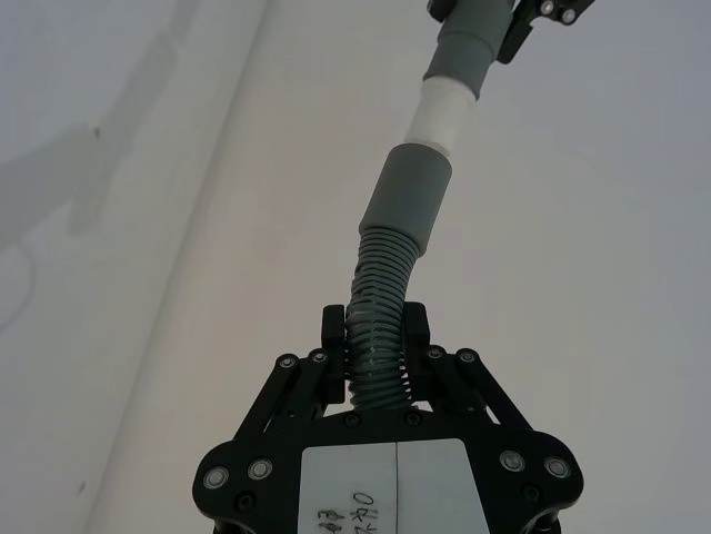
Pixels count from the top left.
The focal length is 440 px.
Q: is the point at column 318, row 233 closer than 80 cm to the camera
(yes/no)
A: Yes
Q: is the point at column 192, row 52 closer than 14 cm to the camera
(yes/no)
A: No
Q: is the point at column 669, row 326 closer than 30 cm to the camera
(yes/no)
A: No
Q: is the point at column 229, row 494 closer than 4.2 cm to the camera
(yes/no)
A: No
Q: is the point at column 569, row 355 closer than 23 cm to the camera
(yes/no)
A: No
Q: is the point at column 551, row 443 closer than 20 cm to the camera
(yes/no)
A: Yes
